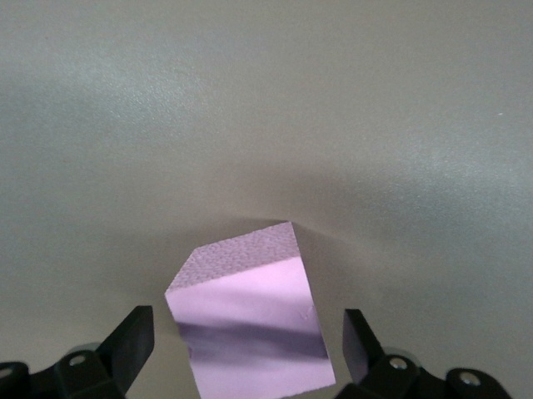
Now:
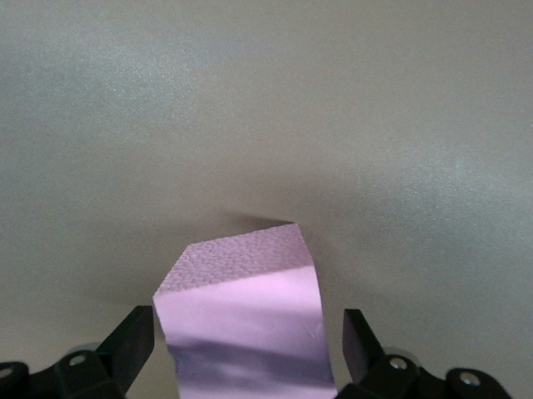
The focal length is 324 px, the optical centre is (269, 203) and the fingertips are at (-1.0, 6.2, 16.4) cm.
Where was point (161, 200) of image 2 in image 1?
[168, 210]
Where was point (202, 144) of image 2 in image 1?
[199, 157]
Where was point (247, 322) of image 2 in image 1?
[247, 310]
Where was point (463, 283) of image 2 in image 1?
[452, 265]
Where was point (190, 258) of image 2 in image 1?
[196, 260]
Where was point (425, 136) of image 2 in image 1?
[401, 133]
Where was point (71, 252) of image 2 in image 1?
[91, 262]
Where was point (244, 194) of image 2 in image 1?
[241, 199]
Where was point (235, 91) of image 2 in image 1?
[224, 108]
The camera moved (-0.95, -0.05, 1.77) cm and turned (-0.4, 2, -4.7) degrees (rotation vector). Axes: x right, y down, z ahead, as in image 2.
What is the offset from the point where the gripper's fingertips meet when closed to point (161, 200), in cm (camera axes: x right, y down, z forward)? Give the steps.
In image 1: (168, 210)
Lens distortion: small
Corrected for the turn = (168, 210) rotated by (0.4, -2, 4.7) degrees = (155, 199)
Shift in x = 155 − 161 = -6 px, too small to triangulate
Estimated depth ≈ 17.0 cm
Right of the camera = (x − centre x) × depth / focal length = (161 − 269) × 17.0 / 324 = -5.7 cm
Down from the camera = (y − centre y) × depth / focal length = (200 − 203) × 17.0 / 324 = -0.2 cm
Offset = (right, down, depth) − fingertips = (-5.7, -0.2, 17.0) − (-1.0, 6.2, 16.4) = (-4.7, -6.4, 0.6) cm
Would the fingertips close on that exact spot? no
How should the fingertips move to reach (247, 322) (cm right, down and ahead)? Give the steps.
In image 1: (247, 310)
Lens distortion: small
Corrected for the turn = (247, 310) rotated by (0.4, -2, 4.7) degrees = (227, 305)
Shift in x = 227 − 247 = -20 px
Pixels from centre = 227 − 269 = -42 px
Depth = (focal length × move right − pixels from centre × move ahead) / shift = (324 × (-0.95) − (-42) × 1.77) / (-20) = (-307.8 − (-74.34)) / (-20) = -233.46 / (-20) = 11.7 cm
Right of the camera = (x − centre x) × depth / focal length = (247 − 269) × 11.7 / 324 = -0.8 cm
Down from the camera = (y − centre y) × depth / focal length = (322 − 203) × 11.7 / 324 = 4.3 cm
Offset = (right, down, depth) − fingertips = (-0.8, 4.3, 11.7) − (-1.0, 6.2, 16.4) = (0.2, -1.9, -4.7) cm
Would the fingertips close on that exact spot? no
